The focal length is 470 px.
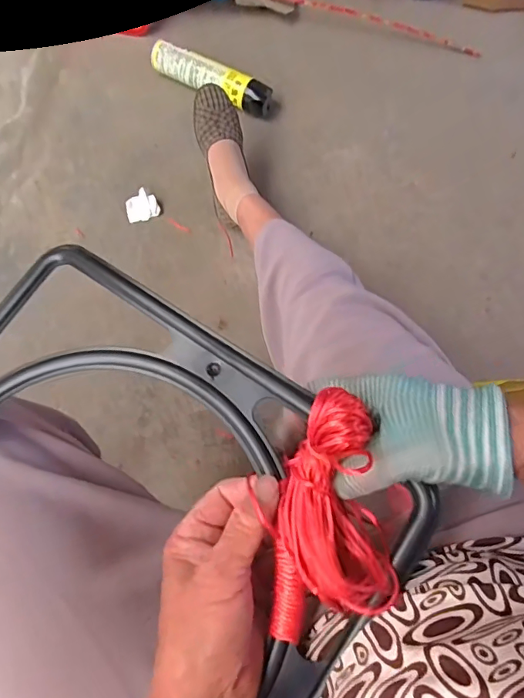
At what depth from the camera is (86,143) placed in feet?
3.264

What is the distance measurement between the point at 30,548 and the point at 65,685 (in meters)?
0.082

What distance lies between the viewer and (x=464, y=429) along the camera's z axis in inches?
10.00

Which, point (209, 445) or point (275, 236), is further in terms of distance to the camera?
point (209, 445)

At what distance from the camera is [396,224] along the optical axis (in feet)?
3.053

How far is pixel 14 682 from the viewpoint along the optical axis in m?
0.287

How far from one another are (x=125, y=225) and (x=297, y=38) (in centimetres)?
59.4

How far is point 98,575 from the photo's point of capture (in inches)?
12.45

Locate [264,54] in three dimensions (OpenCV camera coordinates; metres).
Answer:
(0.006, -0.665, 1.068)

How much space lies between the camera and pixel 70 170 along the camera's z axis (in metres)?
0.974

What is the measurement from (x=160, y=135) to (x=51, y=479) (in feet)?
2.801

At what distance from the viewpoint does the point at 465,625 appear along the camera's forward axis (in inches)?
9.19

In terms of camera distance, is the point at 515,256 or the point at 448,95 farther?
the point at 448,95

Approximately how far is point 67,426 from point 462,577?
13.77 inches

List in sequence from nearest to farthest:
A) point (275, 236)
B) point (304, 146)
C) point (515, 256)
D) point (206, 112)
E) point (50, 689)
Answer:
point (50, 689), point (275, 236), point (206, 112), point (515, 256), point (304, 146)

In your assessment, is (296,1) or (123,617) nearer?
(123,617)

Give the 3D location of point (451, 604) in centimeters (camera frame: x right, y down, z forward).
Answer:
(9.7, 13.1, 24.3)

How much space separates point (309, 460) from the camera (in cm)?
27.0

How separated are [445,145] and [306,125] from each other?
29.2cm

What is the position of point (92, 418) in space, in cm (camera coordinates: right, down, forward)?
(-30.0, 12.3, 83.5)

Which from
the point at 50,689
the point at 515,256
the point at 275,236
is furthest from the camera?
the point at 515,256

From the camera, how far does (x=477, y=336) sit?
2.806 feet

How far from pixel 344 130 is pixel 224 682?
1015 mm
